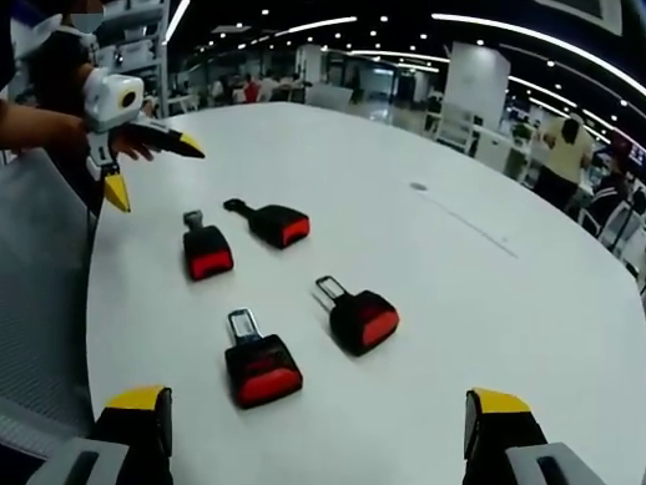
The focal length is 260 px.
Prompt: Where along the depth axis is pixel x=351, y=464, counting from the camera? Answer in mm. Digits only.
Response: 138

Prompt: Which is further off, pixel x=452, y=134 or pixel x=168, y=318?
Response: pixel x=452, y=134

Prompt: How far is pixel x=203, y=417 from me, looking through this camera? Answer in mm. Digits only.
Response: 153

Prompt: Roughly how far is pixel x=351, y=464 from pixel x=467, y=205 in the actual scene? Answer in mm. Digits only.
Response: 541

